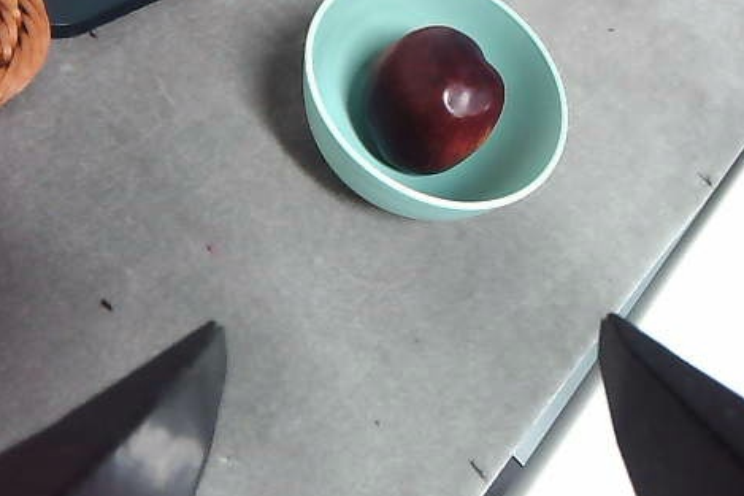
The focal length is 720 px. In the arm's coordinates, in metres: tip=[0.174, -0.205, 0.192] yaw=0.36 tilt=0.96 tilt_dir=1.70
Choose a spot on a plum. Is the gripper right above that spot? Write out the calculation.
Plum: at (437, 100)
Going straight down, the gripper lands at: (269, 489)
Gap right in the picture ≈ 0.047 m
Gap up in the picture ≈ 0.147 m
Picture right, in the arm's axes = (cos(yaw), sin(yaw)) = (cos(0.36), sin(0.36)) = (0.936, 0.352)
Picture up, in the arm's axes = (-sin(yaw), cos(yaw)) = (-0.352, 0.936)
Move = gap right × picture right + gap up × picture up = 0.047 × (0.936, 0.352) + 0.147 × (-0.352, 0.936) = (-0.008, 0.154) m
Target = tip + move = (0.174, -0.205) + (-0.008, 0.154) = (0.166, -0.051) m
Length of the move = √((-0.008)² + 0.154²) = 0.154 m
Lined up (within 0.02 m)? 0.154 ≥ 0.02, so no
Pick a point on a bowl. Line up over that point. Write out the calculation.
Bowl: at (357, 48)
Going straight down, the gripper lands at: (269, 489)
Gap right in the picture ≈ 0.018 m
Gap up in the picture ≈ 0.195 m
Picture right, in the arm's axes = (cos(yaw), sin(yaw)) = (cos(0.36), sin(0.36)) = (0.936, 0.352)
Picture up, in the arm's axes = (-sin(yaw), cos(yaw)) = (-0.352, 0.936)
Move = gap right × picture right + gap up × picture up = 0.018 × (0.936, 0.352) + 0.195 × (-0.352, 0.936) = (-0.052, 0.189) m
Target = tip + move = (0.174, -0.205) + (-0.052, 0.189) = (0.122, -0.016) m
Length of the move = √((-0.052)² + 0.189²) = 0.196 m
Lined up to begin with (within 0.02 m)? 0.196 ≥ 0.02, so no
